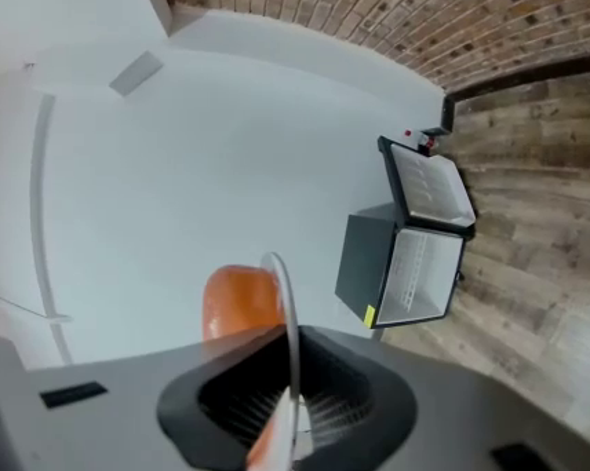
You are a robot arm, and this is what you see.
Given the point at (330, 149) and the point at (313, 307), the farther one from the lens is the point at (313, 307).
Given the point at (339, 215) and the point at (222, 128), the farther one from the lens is the point at (339, 215).
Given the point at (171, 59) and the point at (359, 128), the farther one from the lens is the point at (359, 128).
